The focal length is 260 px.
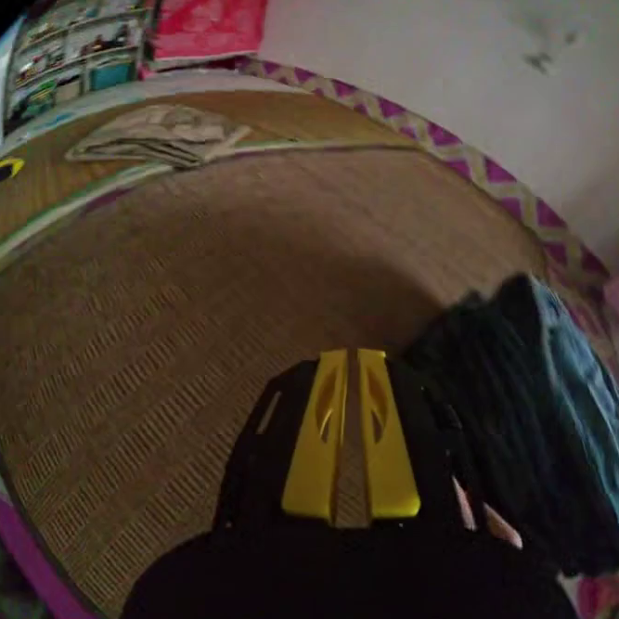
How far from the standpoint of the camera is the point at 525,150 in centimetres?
101.1

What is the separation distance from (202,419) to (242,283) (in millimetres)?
195

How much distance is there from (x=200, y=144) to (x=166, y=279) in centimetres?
43.5

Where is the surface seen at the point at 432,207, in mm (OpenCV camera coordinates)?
(381, -344, 766)

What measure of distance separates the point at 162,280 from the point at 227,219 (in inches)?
6.84

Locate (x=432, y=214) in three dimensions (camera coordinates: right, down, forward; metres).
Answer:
(0.359, -0.301, 0.724)

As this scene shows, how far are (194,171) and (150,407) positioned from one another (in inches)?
20.53

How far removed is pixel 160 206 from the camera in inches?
17.66

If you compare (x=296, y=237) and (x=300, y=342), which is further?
(x=296, y=237)

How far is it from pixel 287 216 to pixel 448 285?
1.192 ft

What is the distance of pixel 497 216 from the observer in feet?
3.372

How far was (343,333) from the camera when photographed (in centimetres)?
36.3

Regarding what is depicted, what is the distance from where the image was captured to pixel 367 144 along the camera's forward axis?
1.010 metres

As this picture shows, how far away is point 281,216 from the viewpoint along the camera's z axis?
1.654 ft

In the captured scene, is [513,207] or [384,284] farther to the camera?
[513,207]

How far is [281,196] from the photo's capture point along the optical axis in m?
0.552

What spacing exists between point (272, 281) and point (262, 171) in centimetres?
37.1

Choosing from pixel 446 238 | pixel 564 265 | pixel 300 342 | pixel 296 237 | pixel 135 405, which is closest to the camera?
pixel 135 405

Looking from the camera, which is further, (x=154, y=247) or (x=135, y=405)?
(x=154, y=247)

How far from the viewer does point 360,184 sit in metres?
0.702

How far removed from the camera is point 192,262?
38.2cm

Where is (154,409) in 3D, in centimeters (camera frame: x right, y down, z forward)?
(-16.9, 9.8, 24.5)

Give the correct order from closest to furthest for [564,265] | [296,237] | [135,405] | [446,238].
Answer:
[135,405], [296,237], [446,238], [564,265]
